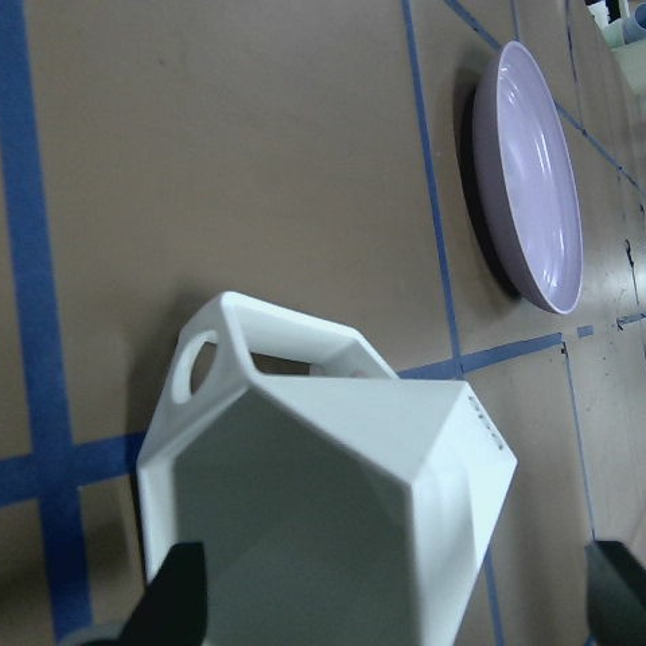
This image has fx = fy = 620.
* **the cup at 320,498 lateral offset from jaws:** 1.9 cm left.
